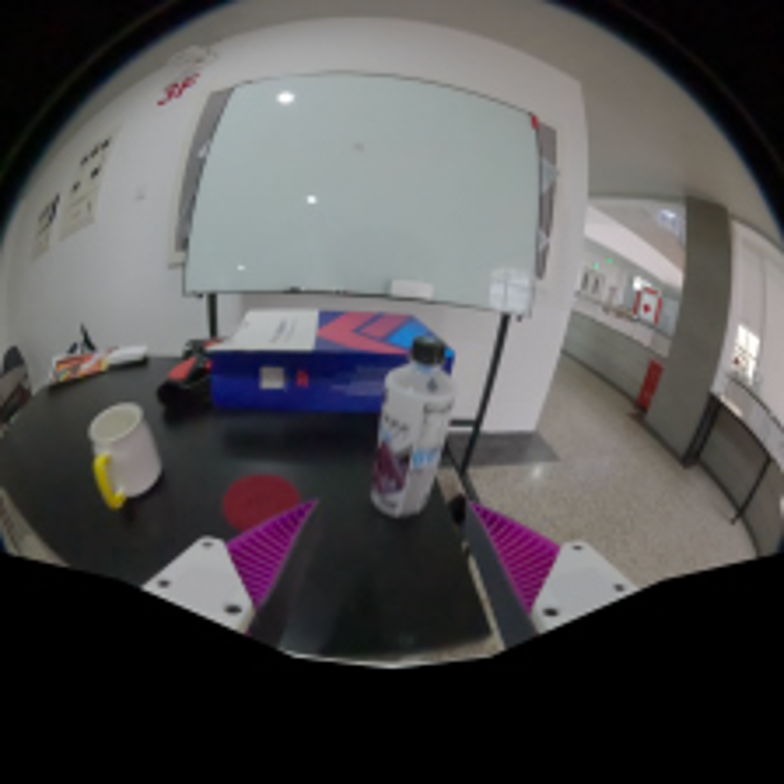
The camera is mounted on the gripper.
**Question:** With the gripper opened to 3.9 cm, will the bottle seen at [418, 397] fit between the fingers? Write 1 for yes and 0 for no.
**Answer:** 0

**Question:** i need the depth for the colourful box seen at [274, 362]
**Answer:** 45.9 cm

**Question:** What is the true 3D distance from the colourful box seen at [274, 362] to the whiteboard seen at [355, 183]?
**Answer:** 68.7 cm

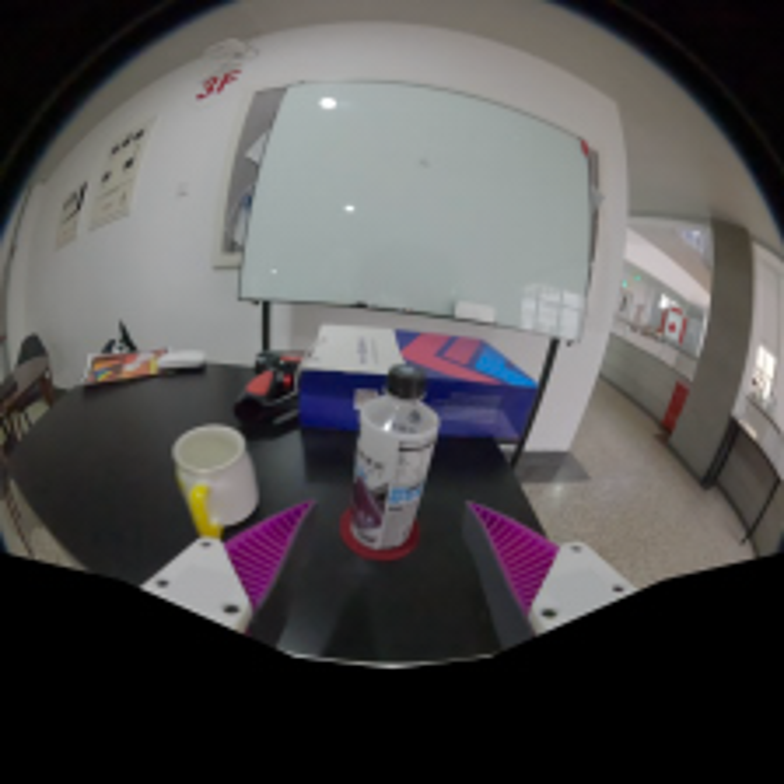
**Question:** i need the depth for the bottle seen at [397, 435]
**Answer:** 23.1 cm

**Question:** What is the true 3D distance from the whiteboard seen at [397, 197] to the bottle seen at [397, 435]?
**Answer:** 86.5 cm

